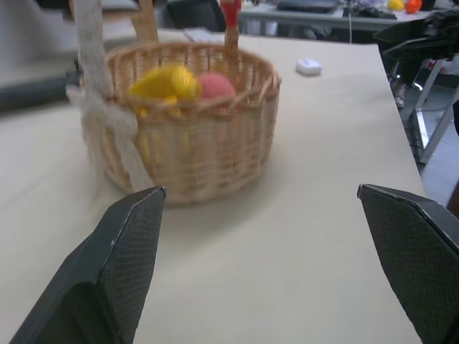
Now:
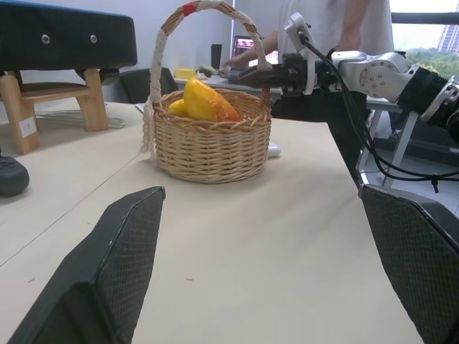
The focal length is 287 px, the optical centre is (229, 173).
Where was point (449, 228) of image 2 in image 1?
on the gripper
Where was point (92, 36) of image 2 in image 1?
out of view
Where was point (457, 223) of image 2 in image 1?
on the gripper
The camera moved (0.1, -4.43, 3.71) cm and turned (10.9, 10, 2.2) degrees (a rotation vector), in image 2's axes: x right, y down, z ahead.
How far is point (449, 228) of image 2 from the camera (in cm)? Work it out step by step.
Same point in image 1: it moves with the camera, so can't triangulate
Depth ≈ 6.5 cm
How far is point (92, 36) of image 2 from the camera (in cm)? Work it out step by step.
Same point in image 1: out of view, so can't triangulate
Depth ≈ 60.4 cm
